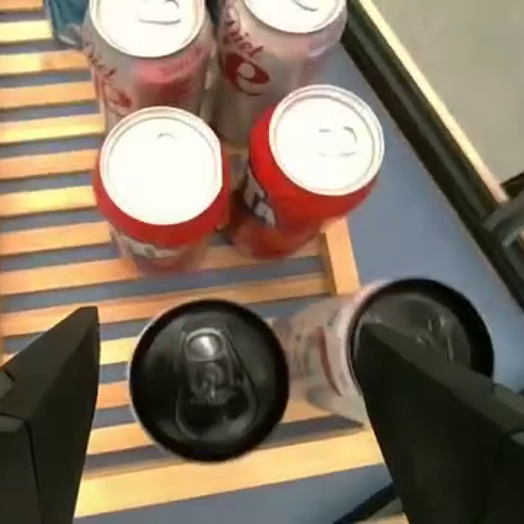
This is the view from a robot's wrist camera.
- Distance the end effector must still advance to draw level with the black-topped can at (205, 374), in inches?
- 1.6 inches.
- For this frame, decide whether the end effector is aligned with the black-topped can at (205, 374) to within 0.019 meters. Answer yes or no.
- No.
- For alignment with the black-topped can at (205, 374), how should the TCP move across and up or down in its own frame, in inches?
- Left 0.3 inches / down 1.3 inches.
